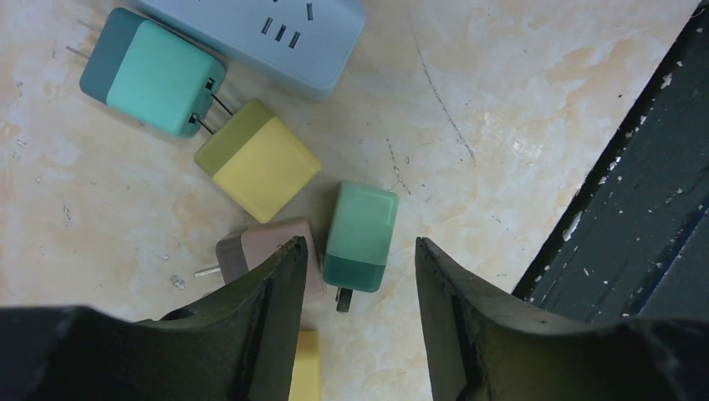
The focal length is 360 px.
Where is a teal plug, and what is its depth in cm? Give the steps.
Location: (154, 77)
Edge pixels: (132, 116), (172, 33)
Size in the image = sqrt((172 - 132)^2 + (116 - 33)^2) = 92 px
Actual size: about 4.0 cm
Distance from the camera = focal length * actual size / size in the image = 360 * 4.0 / 92 = 15.7 cm
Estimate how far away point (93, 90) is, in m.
0.153
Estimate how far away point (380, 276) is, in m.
0.159
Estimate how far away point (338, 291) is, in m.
0.184
